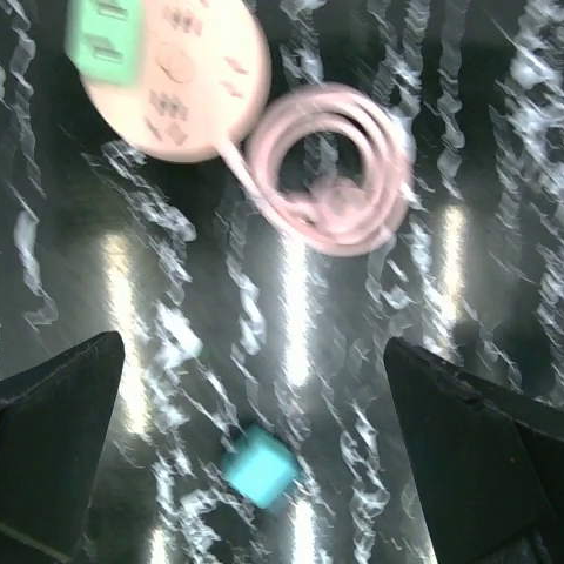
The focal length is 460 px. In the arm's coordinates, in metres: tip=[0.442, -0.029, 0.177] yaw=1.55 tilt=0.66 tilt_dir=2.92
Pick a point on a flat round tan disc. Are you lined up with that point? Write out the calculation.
Flat round tan disc: pixel (176, 73)
Where the gripper would land if it went straight down: (218, 260)
Gap right in the image ≈ -0.025 m
Gap up in the image ≈ 0.108 m
Image right, in the arm's axes = (cos(yaw), sin(yaw)) = (cos(1.55), sin(1.55)) = (0.021, 1.000)
Image up, in the arm's axes = (-sin(yaw), cos(yaw)) = (-1.000, 0.021)
Move = gap right * image right + gap up * image up = -0.025 * (0.021, 1.000) + 0.108 * (-1.000, 0.021) = (-0.109, -0.023) m
Target = tip + move = (0.442, -0.029) + (-0.109, -0.023) = (0.333, -0.052) m
Length of the move = sqrt((-0.109)^2 + (-0.023)^2) = 0.111 m
Lined up (within 0.02 m)? 0.111 >= 0.02, so no
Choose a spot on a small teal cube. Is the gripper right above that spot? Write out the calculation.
Small teal cube: pixel (259, 464)
Where the gripper would land if it went straight down: (218, 260)
Gap right in the image ≈ 0.026 m
Gap up in the image ≈ -0.144 m
Image right, in the arm's axes = (cos(yaw), sin(yaw)) = (cos(1.55), sin(1.55)) = (0.021, 1.000)
Image up, in the arm's axes = (-sin(yaw), cos(yaw)) = (-1.000, 0.021)
Move = gap right * image right + gap up * image up = 0.026 * (0.021, 1.000) + (-0.144) * (-1.000, 0.021) = (0.145, 0.023) m
Target = tip + move = (0.442, -0.029) + (0.145, 0.023) = (0.587, -0.006) m
Length of the move = sqrt(0.145^2 + 0.023^2) = 0.147 m
Lined up (within 0.02 m)? 0.147 >= 0.02, so no
